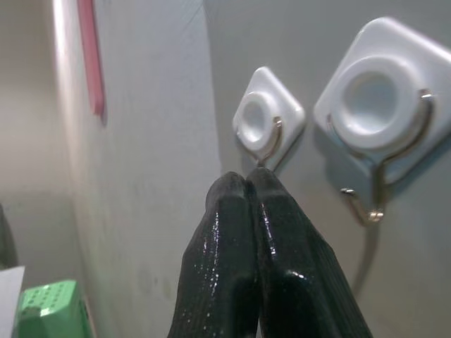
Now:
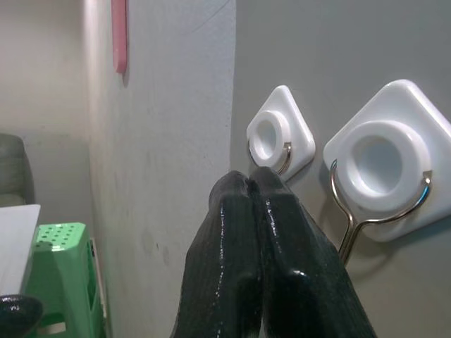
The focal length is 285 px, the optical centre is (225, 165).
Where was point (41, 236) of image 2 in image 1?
[27, 301]
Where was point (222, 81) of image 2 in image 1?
[201, 86]
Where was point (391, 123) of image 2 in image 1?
[378, 56]
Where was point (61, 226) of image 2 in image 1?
[49, 287]
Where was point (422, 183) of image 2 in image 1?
[421, 101]
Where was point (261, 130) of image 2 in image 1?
[248, 114]
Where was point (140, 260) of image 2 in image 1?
[139, 302]
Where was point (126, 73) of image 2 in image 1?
[104, 113]
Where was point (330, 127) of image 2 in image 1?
[316, 89]
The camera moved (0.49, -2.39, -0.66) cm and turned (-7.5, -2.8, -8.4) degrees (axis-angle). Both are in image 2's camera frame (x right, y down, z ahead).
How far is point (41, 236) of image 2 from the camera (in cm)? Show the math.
In image 1: (27, 301)
Lens distortion: small
Without the rotation = (27, 301) rotated by (7.5, 2.8, 8.4) degrees = (41, 228)
Parallax in y = 228 − 236 = -8 px, too small to triangulate
Depth ≈ 86.2 cm
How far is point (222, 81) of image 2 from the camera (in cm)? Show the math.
In image 1: (201, 86)
Lens distortion: small
Without the rotation = (201, 86) rotated by (7.5, 2.8, 8.4) degrees = (229, 43)
Parallax in y = 43 − 81 = -38 px
Pixels from centre = 43 − 165 = -122 px
Depth = (focal length × move down − pixels from centre × move ahead) ÷ parallax = (285 × (-2.39) − (-122) × (-0.66)) ÷ (-38) = (-681.15 − 80.52) ÷ (-38) = -761.67 ÷ (-38) = 20.0 cm
